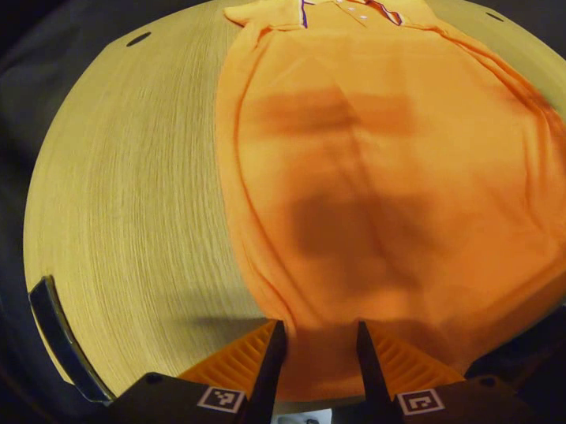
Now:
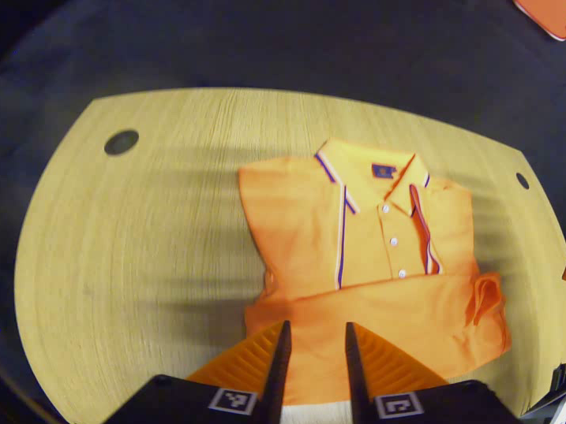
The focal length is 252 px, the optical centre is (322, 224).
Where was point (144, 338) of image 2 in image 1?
[137, 97]
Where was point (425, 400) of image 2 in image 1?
on the gripper
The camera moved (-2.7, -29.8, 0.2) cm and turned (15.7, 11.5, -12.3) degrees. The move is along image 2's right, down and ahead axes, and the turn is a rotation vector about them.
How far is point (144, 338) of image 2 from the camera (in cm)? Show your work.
Match in image 1: (137, 97)
Lens distortion: too large to triangulate
Depth ≈ 19.5 cm
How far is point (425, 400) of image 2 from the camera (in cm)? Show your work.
Match in image 1: it moves with the camera, so can't triangulate
Depth ≈ 6.1 cm
